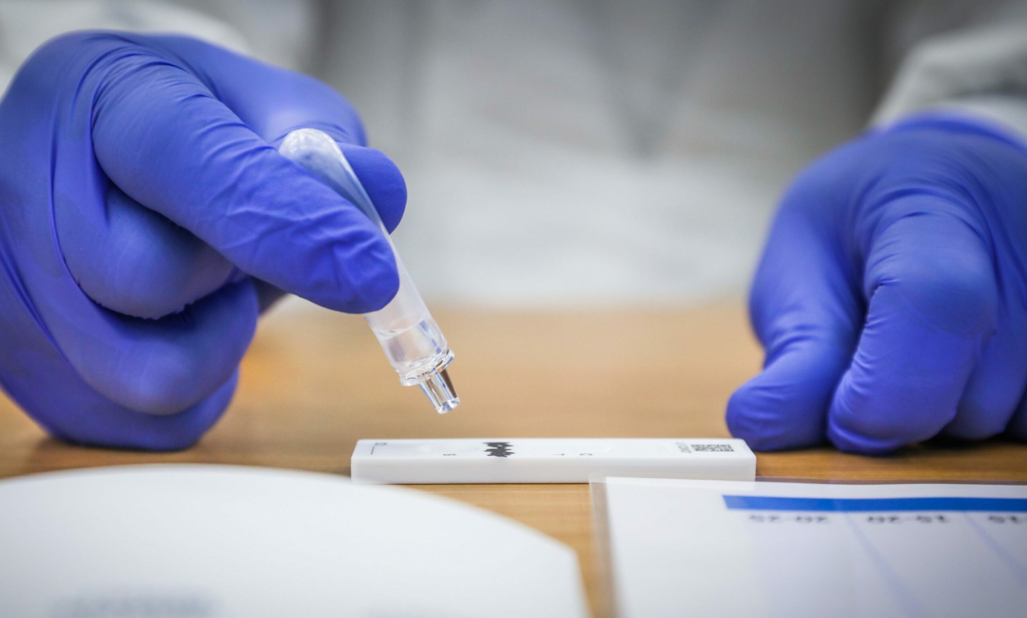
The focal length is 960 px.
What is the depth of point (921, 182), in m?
0.201
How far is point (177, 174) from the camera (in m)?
0.159
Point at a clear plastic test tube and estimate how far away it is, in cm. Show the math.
Location: (408, 305)
Edge pixels: (307, 128), (449, 410)
Size in pixels = √((449 − 307)² + (410 − 128)²) = 316 px
True size ≈ 5.4 cm
Distance from the camera = focal length × true size / size in pixels = 960 × 5.4 / 316 = 16.4 cm
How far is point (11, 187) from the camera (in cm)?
17.4
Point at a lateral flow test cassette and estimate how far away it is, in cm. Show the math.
Location: (551, 460)
Edge pixels: (350, 463), (754, 457)
Size in pixels = √((754 − 350)² + (463 − 457)²) = 404 px
True size ≈ 7.1 cm
Distance from the camera = focal length × true size / size in pixels = 960 × 7.1 / 404 = 16.9 cm
